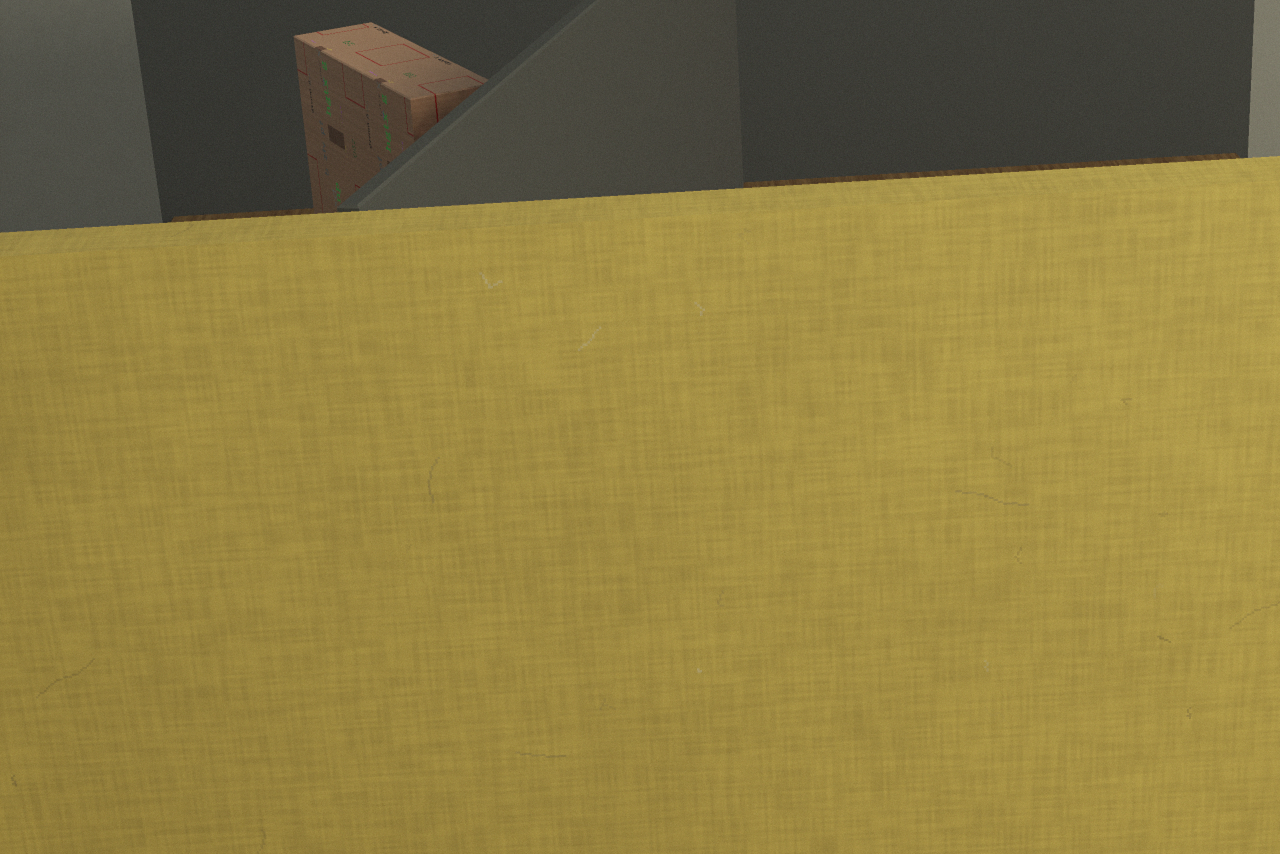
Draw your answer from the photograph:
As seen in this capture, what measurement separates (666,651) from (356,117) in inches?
37.44

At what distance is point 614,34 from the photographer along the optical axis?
3.610 feet

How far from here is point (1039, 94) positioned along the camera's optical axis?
2308 millimetres

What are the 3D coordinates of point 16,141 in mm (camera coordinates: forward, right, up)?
(5160, -1348, 617)

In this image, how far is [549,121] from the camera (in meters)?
1.013

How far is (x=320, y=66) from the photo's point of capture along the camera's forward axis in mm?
1592

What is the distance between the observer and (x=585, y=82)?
1.060m

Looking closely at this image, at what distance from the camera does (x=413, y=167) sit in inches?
33.90

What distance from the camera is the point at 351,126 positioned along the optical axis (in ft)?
5.134

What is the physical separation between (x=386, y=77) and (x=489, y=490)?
0.910 m

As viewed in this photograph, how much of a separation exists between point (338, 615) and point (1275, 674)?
10.24 inches

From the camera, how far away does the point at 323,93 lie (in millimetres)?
1599

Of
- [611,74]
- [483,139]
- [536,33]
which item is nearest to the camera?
[483,139]

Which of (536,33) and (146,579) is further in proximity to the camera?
(536,33)

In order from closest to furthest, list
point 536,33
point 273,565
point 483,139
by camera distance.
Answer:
point 273,565
point 483,139
point 536,33

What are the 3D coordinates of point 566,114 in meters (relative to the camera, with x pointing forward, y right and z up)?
(1.035, -0.032, 0.136)

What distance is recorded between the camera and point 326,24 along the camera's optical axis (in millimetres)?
2271

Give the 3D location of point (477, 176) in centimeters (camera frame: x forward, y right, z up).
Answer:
(92.8, -6.3, 9.7)

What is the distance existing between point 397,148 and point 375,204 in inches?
26.79

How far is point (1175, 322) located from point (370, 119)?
3.197 feet

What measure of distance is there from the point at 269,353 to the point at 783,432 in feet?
0.448

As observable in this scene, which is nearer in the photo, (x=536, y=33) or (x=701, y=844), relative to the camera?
(x=701, y=844)

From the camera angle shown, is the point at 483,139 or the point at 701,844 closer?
the point at 701,844
